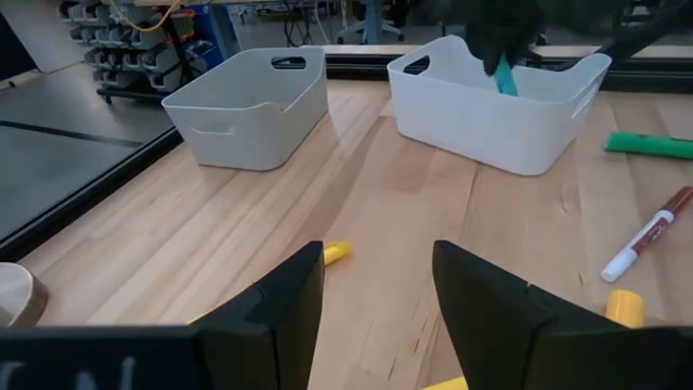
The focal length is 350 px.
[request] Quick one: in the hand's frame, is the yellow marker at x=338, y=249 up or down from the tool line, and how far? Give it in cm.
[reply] It's 8.1 centimeters down in the gripper's frame.
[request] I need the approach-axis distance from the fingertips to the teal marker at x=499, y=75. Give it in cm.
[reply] About 26.7 centimeters along the axis.
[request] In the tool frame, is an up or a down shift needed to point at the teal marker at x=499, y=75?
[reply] It's up.
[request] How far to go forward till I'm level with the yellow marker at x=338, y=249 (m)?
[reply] 0.157 meters or so.
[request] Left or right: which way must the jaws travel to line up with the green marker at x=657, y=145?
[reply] It's right for the green marker at x=657, y=145.
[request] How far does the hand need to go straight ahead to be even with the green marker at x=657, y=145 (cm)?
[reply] 24.0 centimeters forward.
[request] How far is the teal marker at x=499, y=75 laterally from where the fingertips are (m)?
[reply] Approximately 0.137 meters right.
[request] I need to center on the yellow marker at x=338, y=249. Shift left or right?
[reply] From what I can see, left.
